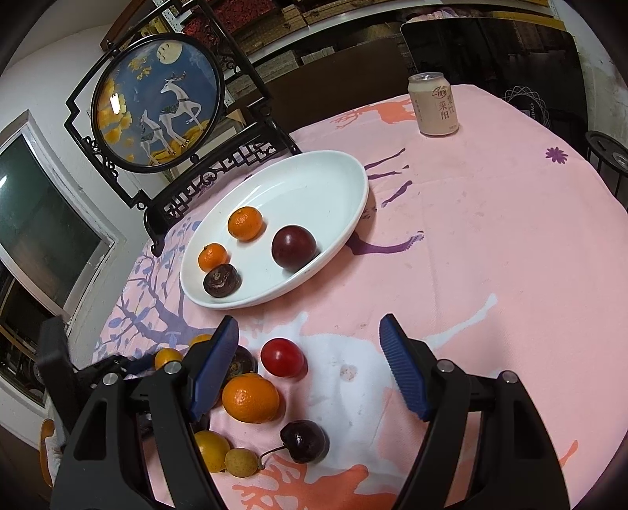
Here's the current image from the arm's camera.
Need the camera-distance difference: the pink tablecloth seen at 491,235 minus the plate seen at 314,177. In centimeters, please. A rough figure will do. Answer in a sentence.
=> My estimate is -17 cm.
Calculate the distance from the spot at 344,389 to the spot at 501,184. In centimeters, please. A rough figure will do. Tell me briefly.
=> Approximately 24 cm.
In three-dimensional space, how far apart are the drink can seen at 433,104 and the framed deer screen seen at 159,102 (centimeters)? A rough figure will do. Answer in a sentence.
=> It comes to 48 cm.
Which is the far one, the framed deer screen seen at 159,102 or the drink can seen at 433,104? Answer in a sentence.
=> The framed deer screen, it's more distant.
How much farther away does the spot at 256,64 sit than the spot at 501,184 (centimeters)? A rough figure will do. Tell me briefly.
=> Roughly 70 cm farther from the camera.
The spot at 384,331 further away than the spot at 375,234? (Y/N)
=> N
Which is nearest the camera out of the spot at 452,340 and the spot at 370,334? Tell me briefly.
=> The spot at 452,340, I think.
